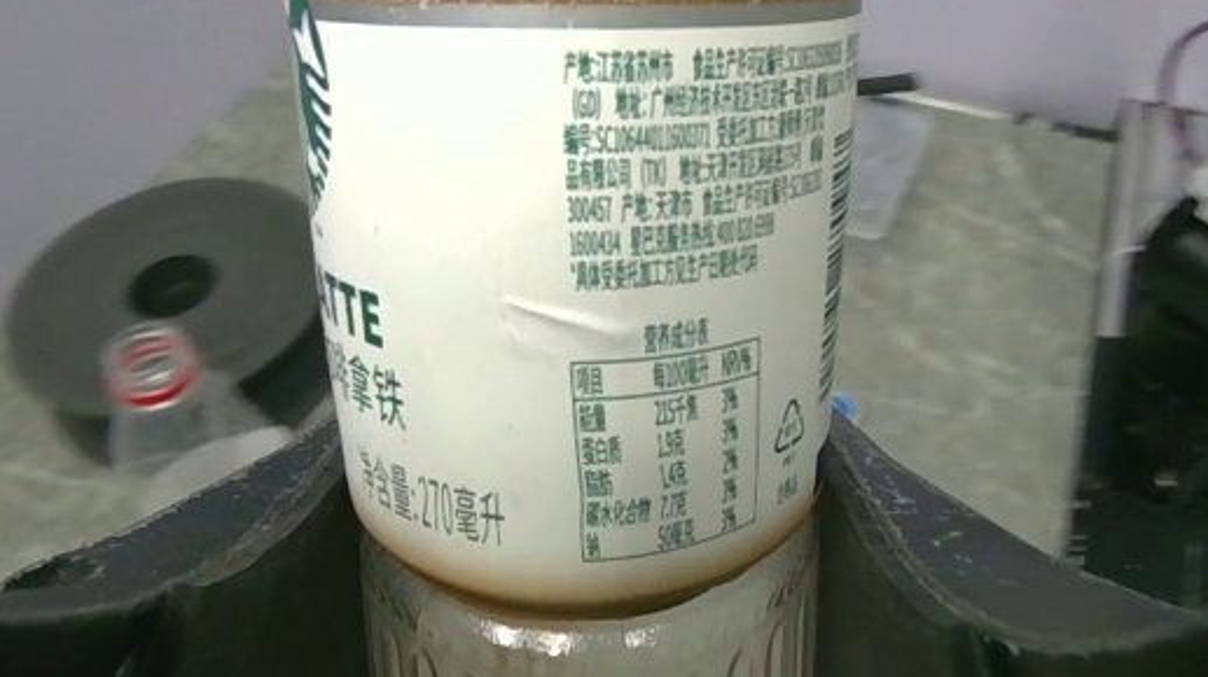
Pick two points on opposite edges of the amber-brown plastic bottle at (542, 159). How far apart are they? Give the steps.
Actual span ≈ 4.6 cm
Opposite edges: (309, 159), (847, 159)
Apparent span = 847 − 309 = 538 px
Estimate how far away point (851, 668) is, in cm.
9.9
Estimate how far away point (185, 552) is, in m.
0.081
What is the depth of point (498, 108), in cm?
7.4
